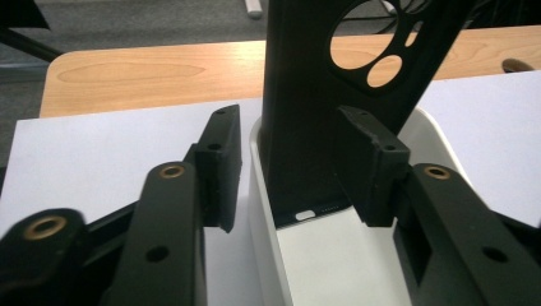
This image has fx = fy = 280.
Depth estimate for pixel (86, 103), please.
Maybe 25cm.
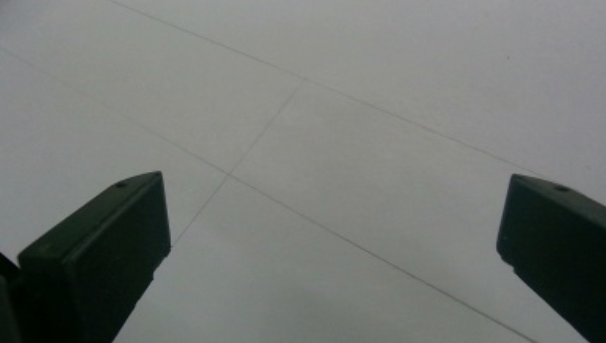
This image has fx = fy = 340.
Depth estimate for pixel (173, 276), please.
Maybe 19cm.
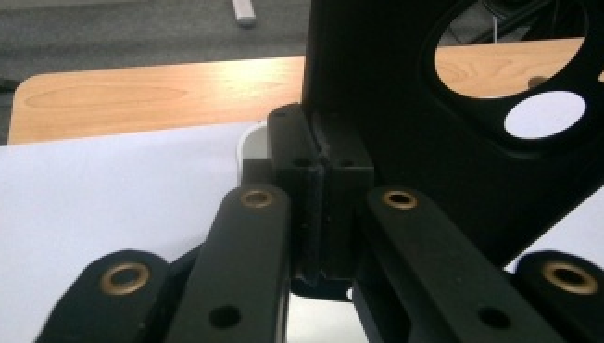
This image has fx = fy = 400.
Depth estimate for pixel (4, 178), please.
Maybe 27cm.
